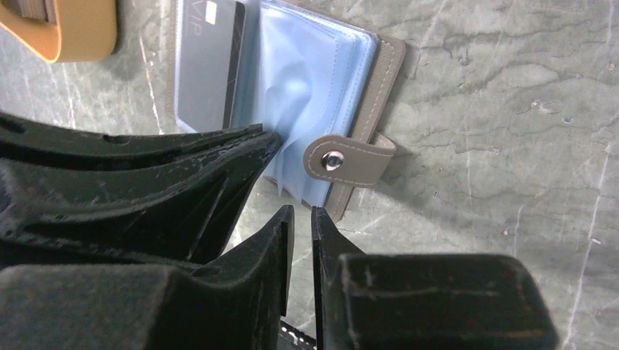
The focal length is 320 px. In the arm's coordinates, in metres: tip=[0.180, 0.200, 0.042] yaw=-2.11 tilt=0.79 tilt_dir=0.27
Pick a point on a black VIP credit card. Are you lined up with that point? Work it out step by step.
Black VIP credit card: at (209, 18)
Where the gripper would land if lowered straight down: (339, 190)
Offset right in the picture ≈ -0.083 m
Offset up in the picture ≈ 0.089 m
Picture right, in the arm's axes = (cos(yaw), sin(yaw)) = (cos(-2.11), sin(-2.11)) = (-0.513, -0.858)
Picture up, in the arm's axes = (-sin(yaw), cos(yaw)) = (0.858, -0.513)
Move = offset right × picture right + offset up × picture up = -0.083 × (-0.513, -0.858) + 0.089 × (0.858, -0.513) = (0.119, 0.026) m
Goal = tip + move = (0.180, 0.200) + (0.119, 0.026) = (0.299, 0.226) m
Distance to move = √(0.119² + 0.026²) = 0.122 m
Lined up (within 0.02 m)? 0.122 ≥ 0.02, so no
